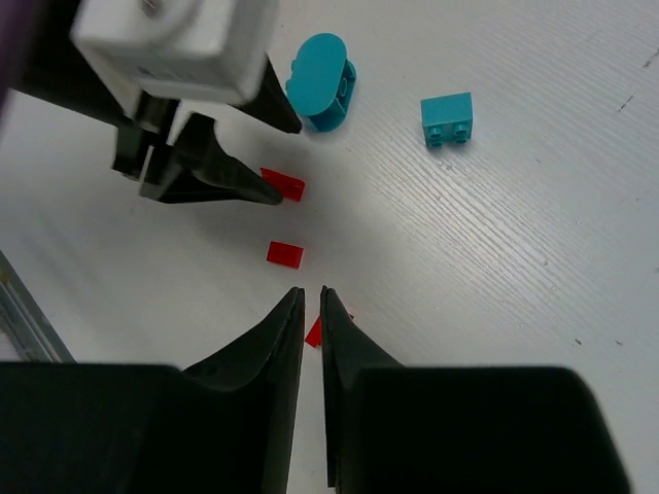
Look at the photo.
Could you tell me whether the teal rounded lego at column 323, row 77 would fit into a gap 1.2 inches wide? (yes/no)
No
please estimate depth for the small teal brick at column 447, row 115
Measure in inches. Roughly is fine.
10 inches from the camera.
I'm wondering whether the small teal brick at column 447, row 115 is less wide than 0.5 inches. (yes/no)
No
